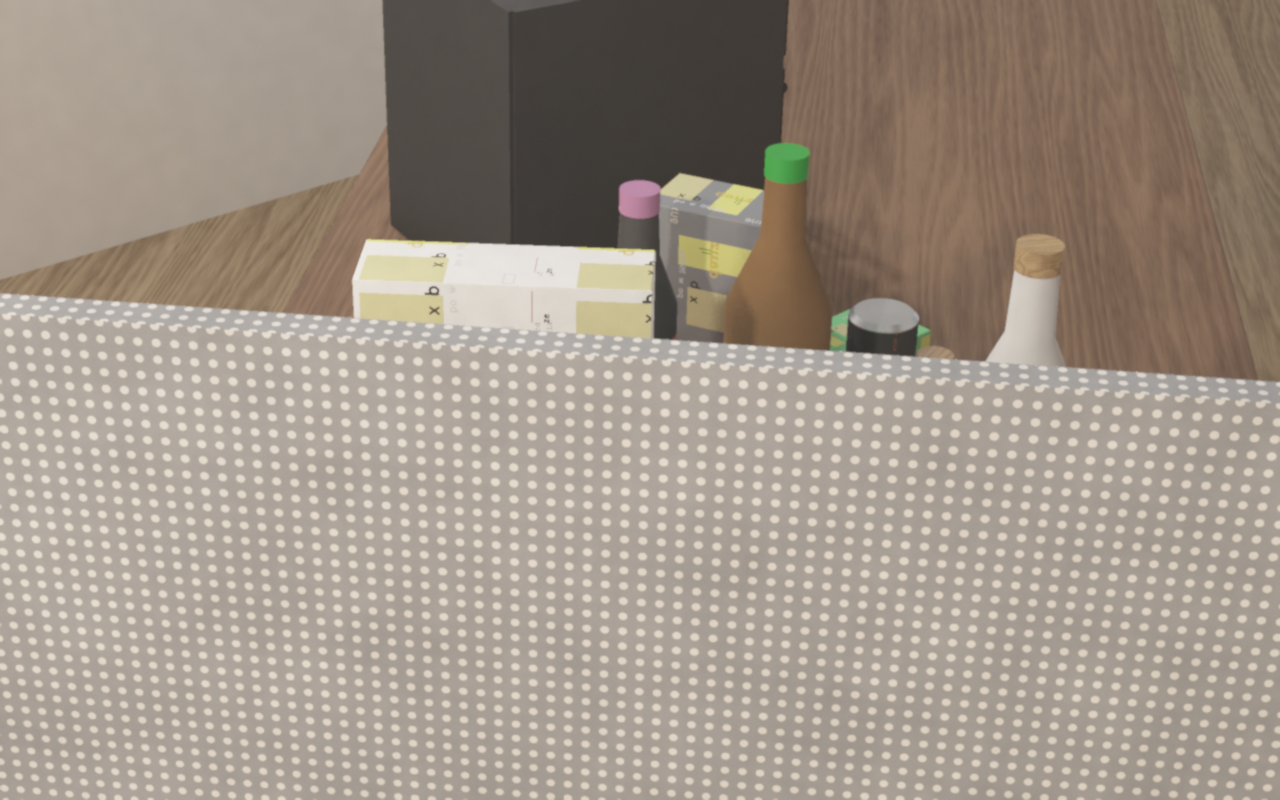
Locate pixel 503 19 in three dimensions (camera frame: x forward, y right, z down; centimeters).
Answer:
(182.7, -11.1, -30.9)

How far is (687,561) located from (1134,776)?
241 millimetres

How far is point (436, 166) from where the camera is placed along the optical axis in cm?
200.9

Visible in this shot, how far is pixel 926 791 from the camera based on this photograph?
1096mm

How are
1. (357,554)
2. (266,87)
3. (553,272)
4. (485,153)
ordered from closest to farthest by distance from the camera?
(357,554), (553,272), (485,153), (266,87)

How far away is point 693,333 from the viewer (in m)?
1.801

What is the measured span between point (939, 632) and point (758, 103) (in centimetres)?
100.9

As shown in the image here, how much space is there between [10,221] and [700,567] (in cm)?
296.8

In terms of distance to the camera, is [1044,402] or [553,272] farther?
[553,272]

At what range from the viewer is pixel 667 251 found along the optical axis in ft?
5.833

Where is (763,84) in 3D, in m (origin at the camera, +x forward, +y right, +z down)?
(1.983, 0.109, -0.278)

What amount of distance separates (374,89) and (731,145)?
90.11 inches

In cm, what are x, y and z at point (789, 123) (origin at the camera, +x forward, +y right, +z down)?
(237.2, 15.7, -29.1)

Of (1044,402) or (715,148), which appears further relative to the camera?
(715,148)

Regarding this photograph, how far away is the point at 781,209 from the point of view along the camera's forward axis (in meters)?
1.535

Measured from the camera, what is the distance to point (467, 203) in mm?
1972

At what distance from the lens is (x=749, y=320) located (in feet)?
5.115

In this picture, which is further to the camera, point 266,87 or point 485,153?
point 266,87

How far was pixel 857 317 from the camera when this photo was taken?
168.5 centimetres

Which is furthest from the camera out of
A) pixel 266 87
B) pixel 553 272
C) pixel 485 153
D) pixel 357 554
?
pixel 266 87

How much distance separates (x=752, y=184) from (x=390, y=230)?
0.350m

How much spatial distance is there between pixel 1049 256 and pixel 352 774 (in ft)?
1.813

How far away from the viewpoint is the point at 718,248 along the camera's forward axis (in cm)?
175.6
